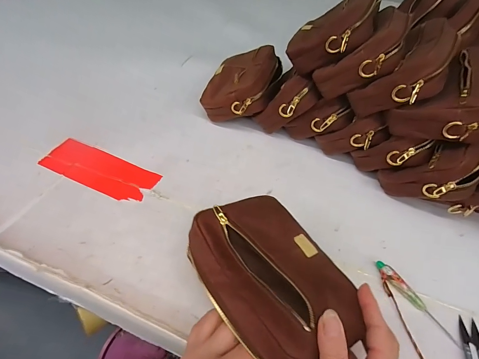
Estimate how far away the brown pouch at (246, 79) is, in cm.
56.4
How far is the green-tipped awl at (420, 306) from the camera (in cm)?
35.1
